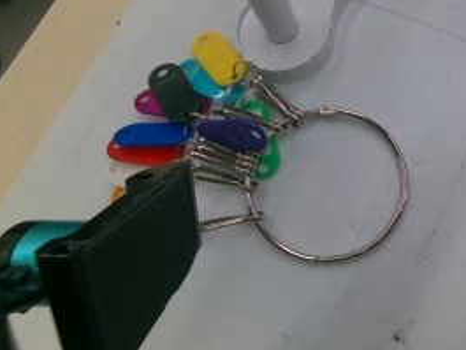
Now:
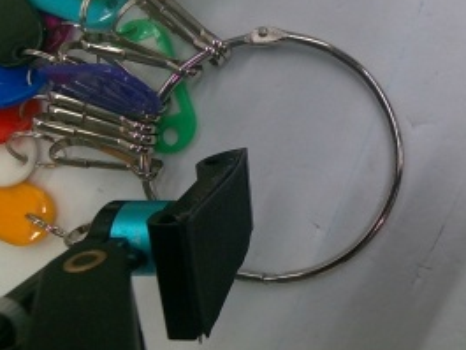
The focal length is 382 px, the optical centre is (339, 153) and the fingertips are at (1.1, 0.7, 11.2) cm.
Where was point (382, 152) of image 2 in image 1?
[395, 181]
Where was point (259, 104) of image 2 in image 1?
[320, 150]
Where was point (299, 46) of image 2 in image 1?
[346, 117]
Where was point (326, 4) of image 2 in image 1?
[363, 94]
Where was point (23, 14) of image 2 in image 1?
[189, 95]
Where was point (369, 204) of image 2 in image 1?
[386, 214]
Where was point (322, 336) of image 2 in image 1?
[353, 303]
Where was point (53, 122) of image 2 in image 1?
[199, 153]
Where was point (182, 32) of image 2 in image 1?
[277, 106]
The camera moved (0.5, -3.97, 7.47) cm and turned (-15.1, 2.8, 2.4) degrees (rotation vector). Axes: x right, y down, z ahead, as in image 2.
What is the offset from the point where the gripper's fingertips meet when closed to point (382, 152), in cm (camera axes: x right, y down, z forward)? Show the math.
Same point in image 1: (395, 181)
Lens distortion: small
Without the rotation = (395, 181) rotated by (15.1, -2.8, -2.4) degrees = (376, 78)
Shift in y = 78 - 152 = -74 px
Pixels from centre = 78 - 153 = -75 px
Depth = (focal length * move down - pixels from centre * move ahead) / shift = (382 * (-3.97) - (-75) * 7.47) / (-74) = (-1516.54 - (-560.25)) / (-74) = -956.29 / (-74) = 12.9 cm
Right of the camera = (x - centre x) * depth / focal length = (382 - 339) * 12.9 / 382 = 1.5 cm
Down from the camera = (y - centre y) * depth / focal length = (152 - 153) * 12.9 / 382 = 0.0 cm
Offset = (right, down, depth) - fingertips = (1.5, 0.0, 12.9) - (1.1, 0.7, 11.2) = (0.4, -0.7, 1.7) cm
Between the fingers? no
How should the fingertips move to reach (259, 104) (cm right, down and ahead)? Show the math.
Same point in image 1: (320, 150)
Lens distortion: small
Without the rotation = (320, 150) rotated by (15.1, -2.8, -2.4) degrees = (298, 48)
Shift in y = 48 - 104 = -56 px
Pixels from centre = 48 - 153 = -105 px
Depth = (focal length * move down - pixels from centre * move ahead) / shift = (382 * (-3.97) - (-105) * 7.47) / (-56) = (-1516.54 - (-784.35)) / (-56) = -732.19 / (-56) = 13.1 cm
Right of the camera = (x - centre x) * depth / focal length = (259 - 339) * 13.1 / 382 = -2.7 cm
Down from the camera = (y - centre y) * depth / focal length = (104 - 153) * 13.1 / 382 = -1.7 cm
Offset = (right, down, depth) - fingertips = (-2.7, -1.7, 13.1) - (1.1, 0.7, 11.2) = (-3.8, -2.4, 1.9) cm
Between the fingers? no
